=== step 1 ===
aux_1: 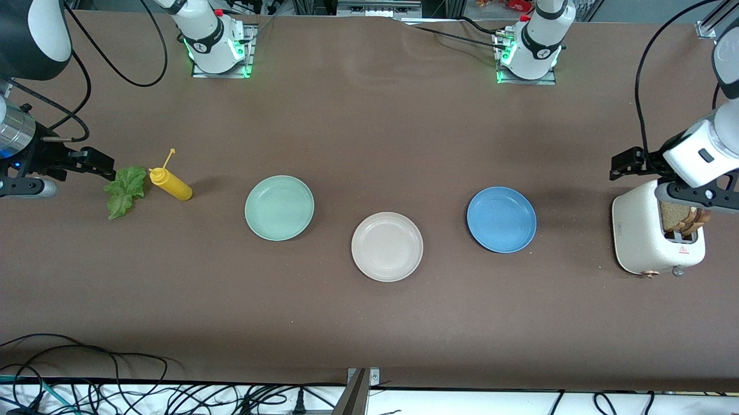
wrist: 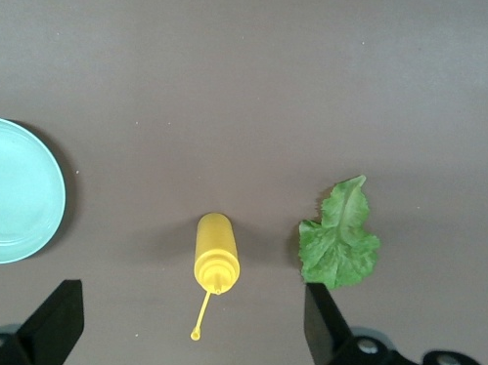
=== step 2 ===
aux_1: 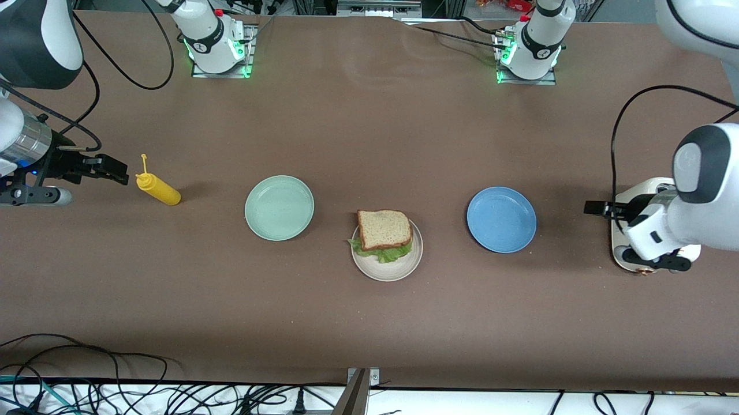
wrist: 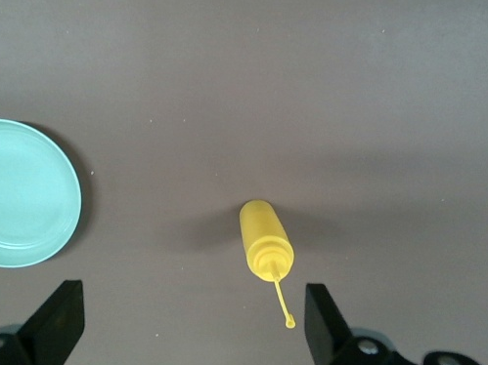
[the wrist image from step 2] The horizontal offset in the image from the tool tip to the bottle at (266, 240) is 58 mm right.
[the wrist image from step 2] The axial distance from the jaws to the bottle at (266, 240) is 218 mm.
